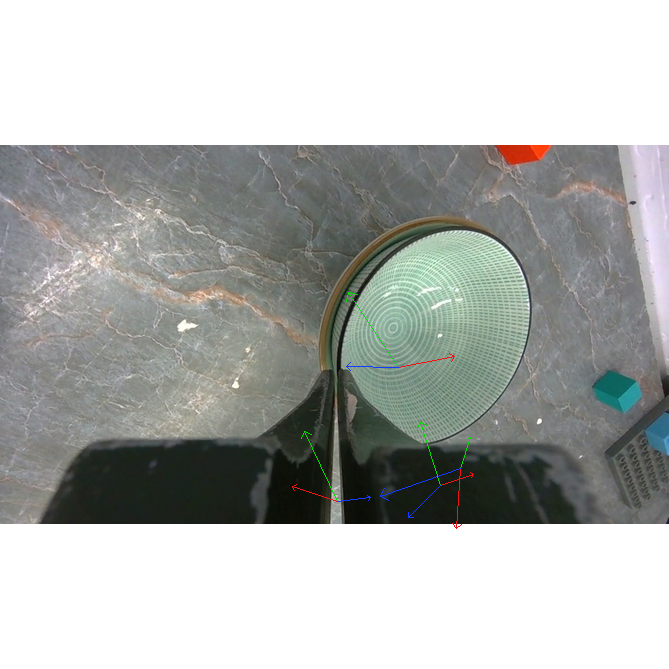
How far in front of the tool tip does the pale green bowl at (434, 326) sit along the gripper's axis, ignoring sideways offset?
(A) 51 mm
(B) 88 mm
(A) 51 mm
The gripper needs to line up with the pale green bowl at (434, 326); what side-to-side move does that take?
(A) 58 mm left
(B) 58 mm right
(B) 58 mm right
